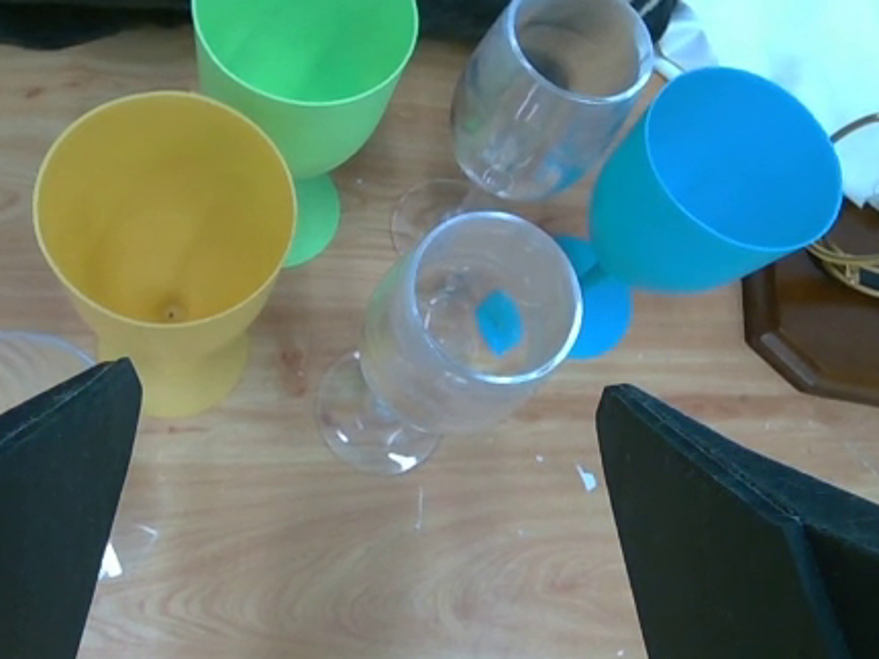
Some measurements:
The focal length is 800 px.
### Horizontally in the frame, is the blue cup at pixel 720,182 to the right or left of the hand?
Right.

### The green cup at pixel 304,11 stays where it is. Does the blue cup at pixel 720,182 need to move up or down in the image to get there?
Up.

### If the robot picked up the green cup at pixel 304,11, would it need to carry it left or right to reach the yellow cup at pixel 164,194?
Left.

### For moving the green cup at pixel 304,11 to the yellow cup at pixel 164,194, state the direction in the image: up or down.
Down.

